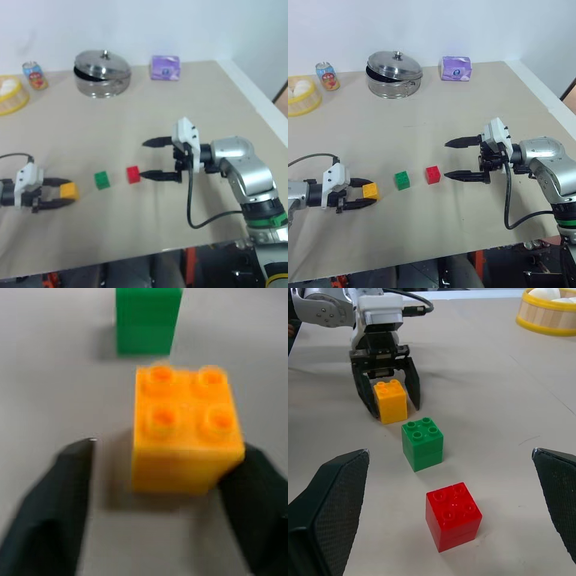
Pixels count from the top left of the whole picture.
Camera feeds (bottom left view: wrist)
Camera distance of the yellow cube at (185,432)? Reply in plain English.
The range from the camera to the yellow cube at (185,432) is 7.5 centimetres.
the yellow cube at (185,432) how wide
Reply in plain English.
A grasp on the yellow cube at (185,432) requires a jaw opening of about 3.5 centimetres.
